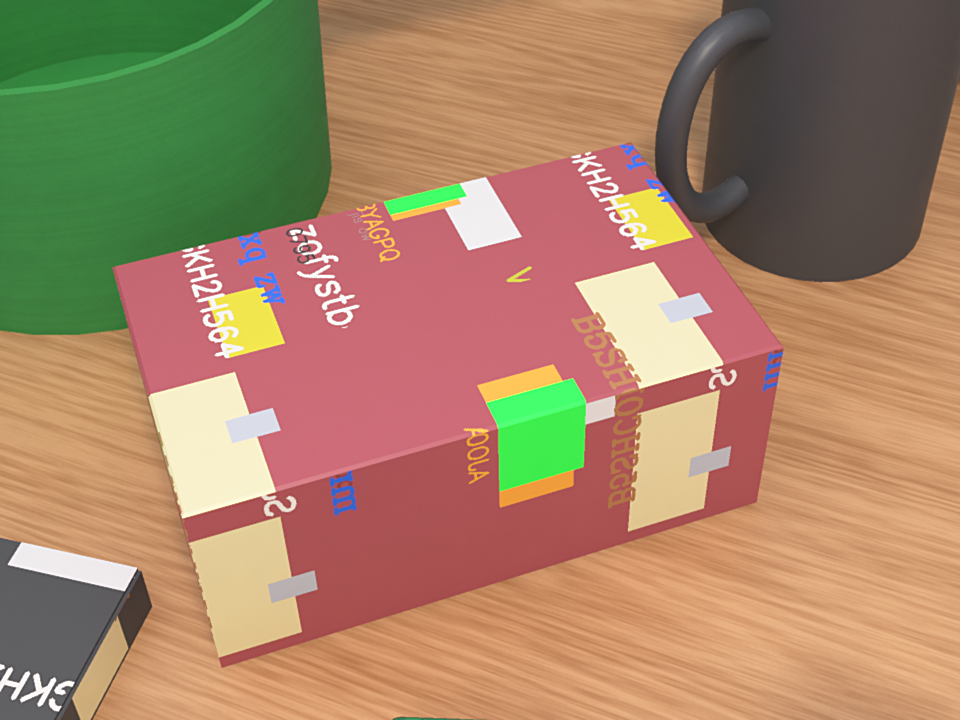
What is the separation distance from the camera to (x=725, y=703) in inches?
14.55

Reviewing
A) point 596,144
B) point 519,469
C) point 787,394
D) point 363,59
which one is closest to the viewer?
point 519,469

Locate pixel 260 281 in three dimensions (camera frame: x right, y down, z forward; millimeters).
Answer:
(-60, -21, 393)

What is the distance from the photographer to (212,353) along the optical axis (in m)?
0.374

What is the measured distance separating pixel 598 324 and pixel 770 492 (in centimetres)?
8.2

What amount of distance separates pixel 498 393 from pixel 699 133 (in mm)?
220

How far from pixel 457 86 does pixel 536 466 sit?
243mm

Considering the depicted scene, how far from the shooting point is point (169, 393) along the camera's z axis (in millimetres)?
364

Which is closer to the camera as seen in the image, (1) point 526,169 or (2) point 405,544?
(2) point 405,544

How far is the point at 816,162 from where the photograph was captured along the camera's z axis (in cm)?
45.0

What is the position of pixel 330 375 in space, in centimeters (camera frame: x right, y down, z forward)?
(-3.8, 0.4, 36.7)

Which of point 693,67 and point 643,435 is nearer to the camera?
point 643,435

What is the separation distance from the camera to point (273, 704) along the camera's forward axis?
0.372 metres

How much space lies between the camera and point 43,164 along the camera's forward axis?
423 mm

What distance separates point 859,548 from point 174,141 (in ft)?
0.761

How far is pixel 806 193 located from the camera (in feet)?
1.506

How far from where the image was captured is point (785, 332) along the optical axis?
46.6cm
